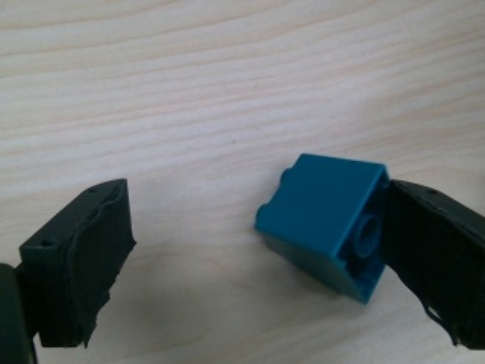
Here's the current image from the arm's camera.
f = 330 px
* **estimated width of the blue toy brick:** 3.1 cm
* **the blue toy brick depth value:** 9.5 cm
